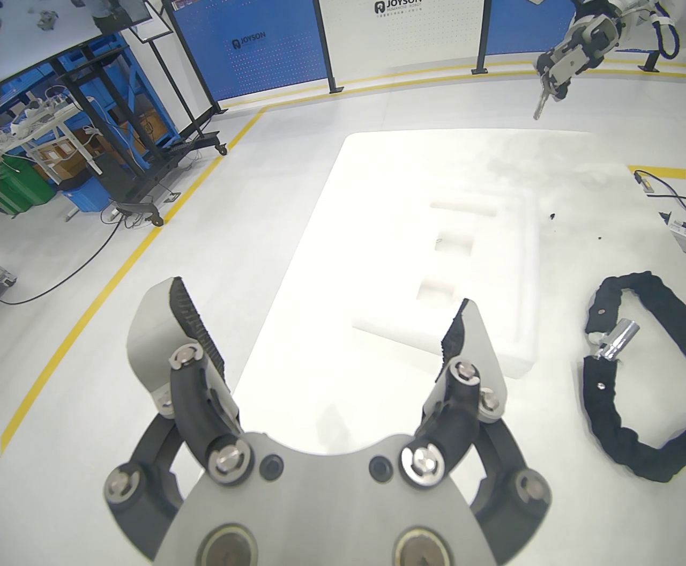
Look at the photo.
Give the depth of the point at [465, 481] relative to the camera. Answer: 8.9 inches
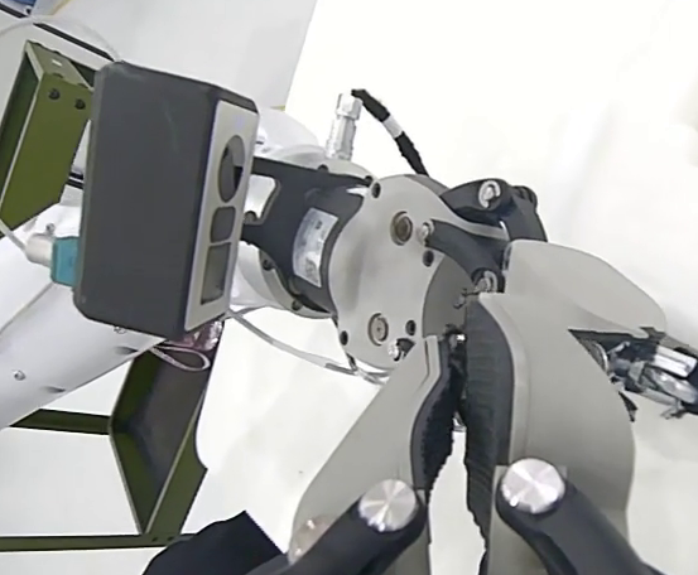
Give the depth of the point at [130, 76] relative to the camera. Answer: 6.5 inches
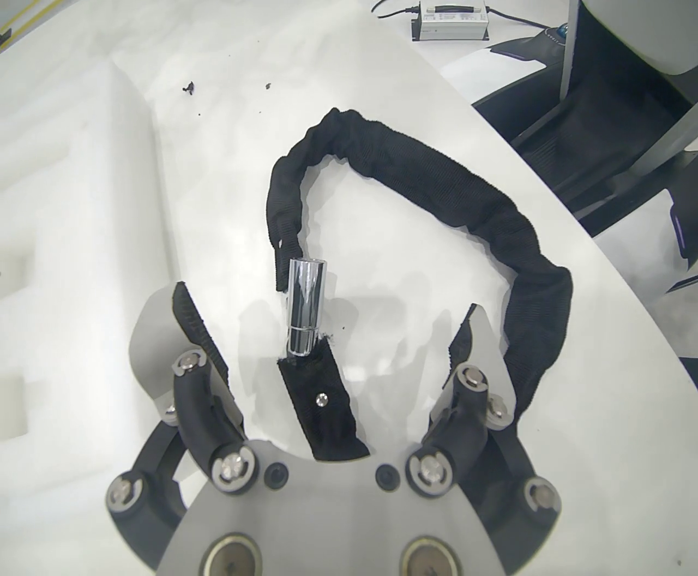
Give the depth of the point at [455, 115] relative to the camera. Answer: 7.6 inches
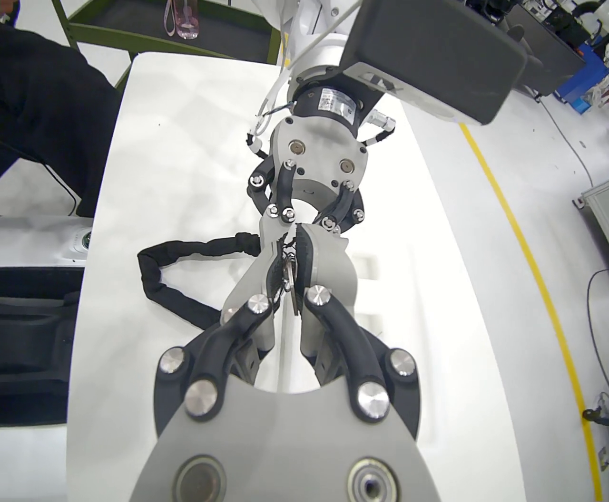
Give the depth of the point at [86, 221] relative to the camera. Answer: 19.8 inches
